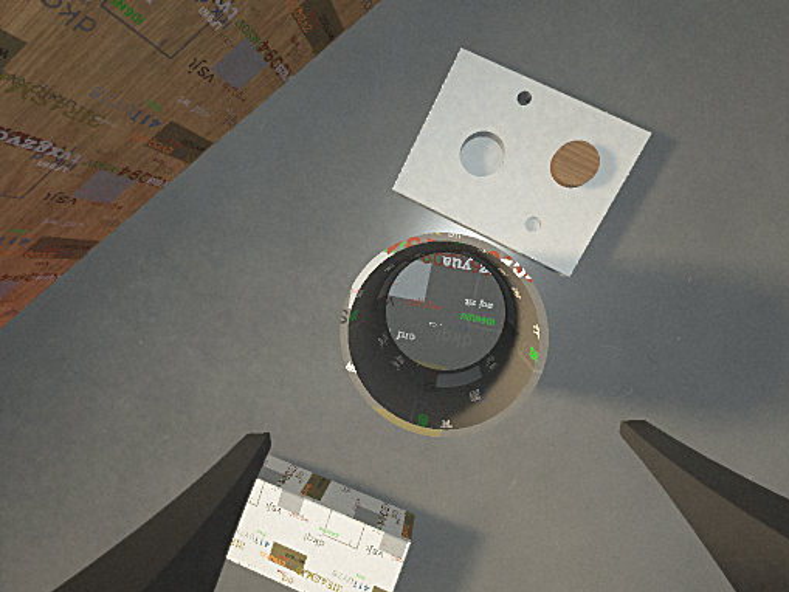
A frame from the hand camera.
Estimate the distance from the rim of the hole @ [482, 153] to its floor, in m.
0.01 metres

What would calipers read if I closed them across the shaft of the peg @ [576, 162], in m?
0.03 metres

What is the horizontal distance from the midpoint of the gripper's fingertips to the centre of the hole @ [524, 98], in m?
0.16 metres

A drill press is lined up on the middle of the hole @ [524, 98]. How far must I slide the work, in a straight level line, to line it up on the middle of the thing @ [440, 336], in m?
0.15 metres

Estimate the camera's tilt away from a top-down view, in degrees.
9 degrees

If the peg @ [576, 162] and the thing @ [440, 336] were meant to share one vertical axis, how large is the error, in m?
0.13 metres

